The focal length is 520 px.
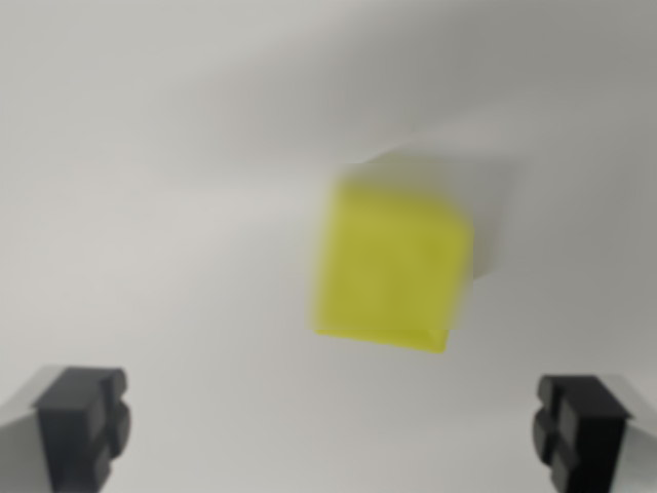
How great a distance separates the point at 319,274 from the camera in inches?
10.03

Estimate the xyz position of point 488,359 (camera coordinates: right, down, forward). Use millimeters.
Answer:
(78, 58, 270)

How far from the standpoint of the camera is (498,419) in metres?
0.281

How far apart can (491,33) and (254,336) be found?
0.179 metres

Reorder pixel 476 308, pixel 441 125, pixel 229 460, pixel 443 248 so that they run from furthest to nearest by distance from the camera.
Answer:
pixel 229 460 > pixel 476 308 > pixel 441 125 > pixel 443 248

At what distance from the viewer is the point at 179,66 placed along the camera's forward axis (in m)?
0.226

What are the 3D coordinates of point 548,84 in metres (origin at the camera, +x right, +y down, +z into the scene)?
(0.093, -0.072, 0.229)

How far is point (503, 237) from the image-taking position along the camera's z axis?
25.0cm

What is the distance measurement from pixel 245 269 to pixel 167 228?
41 mm

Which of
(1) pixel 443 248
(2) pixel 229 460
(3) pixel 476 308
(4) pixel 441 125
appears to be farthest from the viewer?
(2) pixel 229 460

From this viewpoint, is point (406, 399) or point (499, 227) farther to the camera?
point (406, 399)

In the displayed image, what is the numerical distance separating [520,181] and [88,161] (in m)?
0.199

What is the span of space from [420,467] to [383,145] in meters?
0.178

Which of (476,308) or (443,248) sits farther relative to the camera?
(476,308)

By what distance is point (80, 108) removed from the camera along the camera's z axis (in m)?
0.231

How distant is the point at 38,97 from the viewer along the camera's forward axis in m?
0.230

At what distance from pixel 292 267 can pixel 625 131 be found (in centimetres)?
16.5

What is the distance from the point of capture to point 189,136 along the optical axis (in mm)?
235

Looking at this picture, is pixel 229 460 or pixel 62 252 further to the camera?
pixel 229 460

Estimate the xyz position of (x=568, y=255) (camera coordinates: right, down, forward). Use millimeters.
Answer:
(112, 3, 253)

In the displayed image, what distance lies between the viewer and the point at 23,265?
254 millimetres

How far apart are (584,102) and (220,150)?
0.164 metres

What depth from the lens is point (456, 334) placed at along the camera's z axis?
265 millimetres
